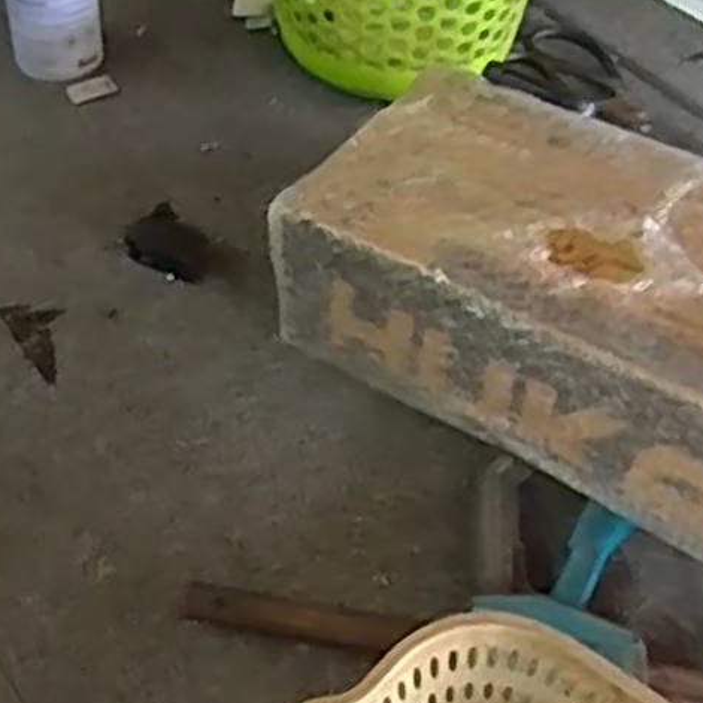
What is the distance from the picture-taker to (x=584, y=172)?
0.573 metres

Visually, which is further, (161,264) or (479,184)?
(161,264)

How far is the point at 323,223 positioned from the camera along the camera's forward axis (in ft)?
1.787

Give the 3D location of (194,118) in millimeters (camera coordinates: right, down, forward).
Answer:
(-115, -171, 769)

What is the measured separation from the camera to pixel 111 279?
25.81 inches

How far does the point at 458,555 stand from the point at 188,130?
38.4cm

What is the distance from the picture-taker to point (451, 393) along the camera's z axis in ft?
1.793

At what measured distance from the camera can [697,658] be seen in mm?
521

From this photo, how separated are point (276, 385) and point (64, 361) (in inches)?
4.82

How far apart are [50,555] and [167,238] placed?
22.6 centimetres

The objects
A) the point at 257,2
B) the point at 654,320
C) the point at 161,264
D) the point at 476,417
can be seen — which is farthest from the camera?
the point at 257,2

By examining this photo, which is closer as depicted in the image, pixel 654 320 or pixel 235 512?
pixel 654 320

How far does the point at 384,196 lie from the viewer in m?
0.553

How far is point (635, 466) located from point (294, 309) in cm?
20.0

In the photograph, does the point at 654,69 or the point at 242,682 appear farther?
the point at 654,69

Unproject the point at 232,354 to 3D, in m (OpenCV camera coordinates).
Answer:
(-0.070, 0.001, 0.623)

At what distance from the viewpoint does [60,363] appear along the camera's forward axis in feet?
1.995

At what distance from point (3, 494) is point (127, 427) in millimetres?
72

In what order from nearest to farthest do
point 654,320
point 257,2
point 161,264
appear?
1. point 654,320
2. point 161,264
3. point 257,2

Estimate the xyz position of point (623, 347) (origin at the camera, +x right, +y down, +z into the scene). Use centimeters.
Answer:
(12.3, -0.2, 48.3)

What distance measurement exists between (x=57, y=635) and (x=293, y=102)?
1.471 ft

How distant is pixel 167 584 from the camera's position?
522 millimetres

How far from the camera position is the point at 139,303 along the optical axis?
0.645m
